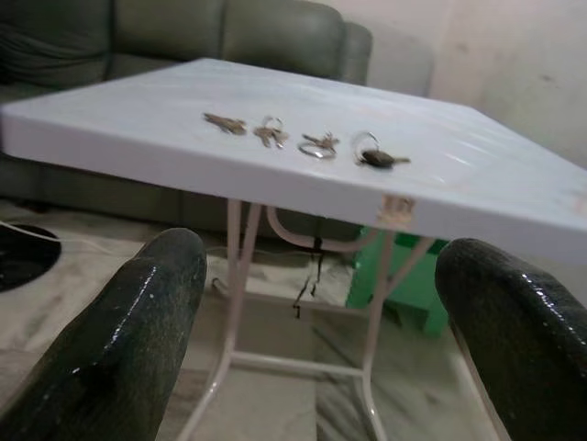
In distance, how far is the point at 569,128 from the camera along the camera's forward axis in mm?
909

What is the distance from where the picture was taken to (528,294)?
70 millimetres

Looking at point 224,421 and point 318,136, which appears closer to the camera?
point 318,136

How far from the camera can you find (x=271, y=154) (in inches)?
14.70

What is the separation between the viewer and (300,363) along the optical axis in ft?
3.00

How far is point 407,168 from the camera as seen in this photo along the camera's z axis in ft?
1.37

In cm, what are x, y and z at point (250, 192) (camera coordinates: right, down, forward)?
(-4.6, -2.5, 36.3)

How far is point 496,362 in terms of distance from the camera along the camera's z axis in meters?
0.08

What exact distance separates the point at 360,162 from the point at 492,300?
0.33 m

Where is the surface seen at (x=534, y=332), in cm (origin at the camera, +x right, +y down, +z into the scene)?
(4.2, 2.0, 6.6)

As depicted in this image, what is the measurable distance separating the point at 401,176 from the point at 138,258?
342 mm

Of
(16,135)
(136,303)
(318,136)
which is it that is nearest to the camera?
(136,303)

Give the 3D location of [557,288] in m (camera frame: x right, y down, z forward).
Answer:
(0.049, 0.013, 0.070)

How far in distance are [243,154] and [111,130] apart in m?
0.12

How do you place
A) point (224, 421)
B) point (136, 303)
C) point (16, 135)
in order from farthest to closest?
1. point (224, 421)
2. point (16, 135)
3. point (136, 303)

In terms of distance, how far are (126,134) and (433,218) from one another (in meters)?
0.31

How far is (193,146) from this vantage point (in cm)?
35.4

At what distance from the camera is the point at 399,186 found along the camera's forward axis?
366 millimetres

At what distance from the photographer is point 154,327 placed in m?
0.07

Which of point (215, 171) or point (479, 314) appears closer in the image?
point (479, 314)

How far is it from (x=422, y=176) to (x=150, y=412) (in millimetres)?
376

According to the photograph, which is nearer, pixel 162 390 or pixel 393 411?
pixel 162 390

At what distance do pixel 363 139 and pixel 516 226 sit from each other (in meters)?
0.21
